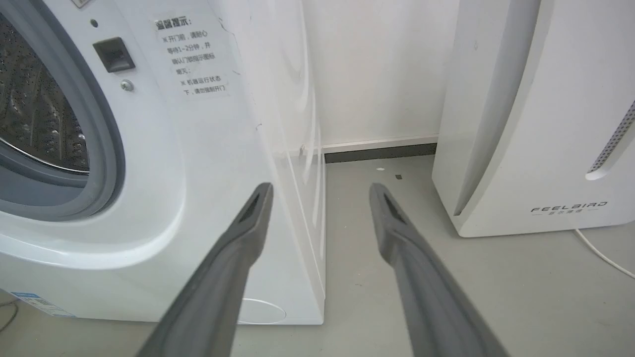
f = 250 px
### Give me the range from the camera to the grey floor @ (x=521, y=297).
43.9 cm.

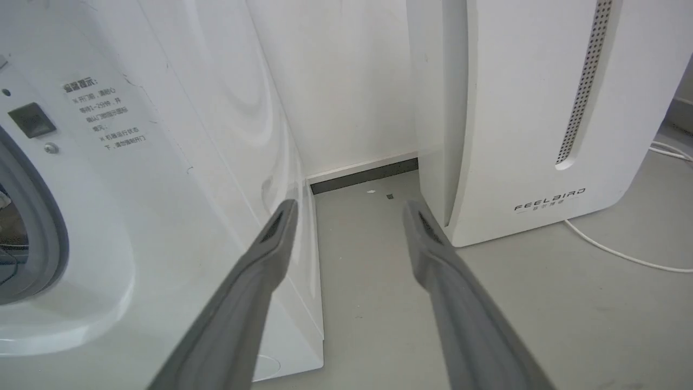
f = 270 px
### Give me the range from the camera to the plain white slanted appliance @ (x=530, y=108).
38.3 cm.

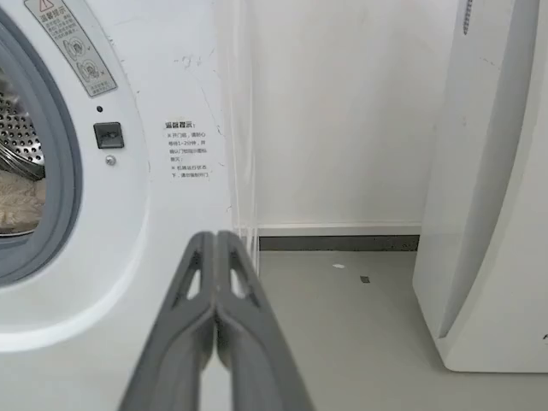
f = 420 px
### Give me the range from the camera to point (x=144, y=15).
27.5 cm.

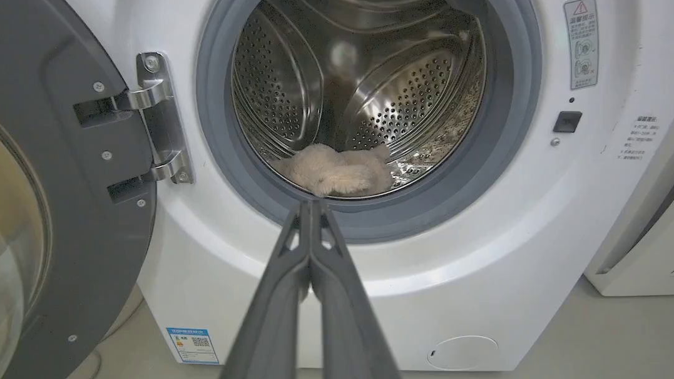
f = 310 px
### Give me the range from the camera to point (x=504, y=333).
48.8 cm.

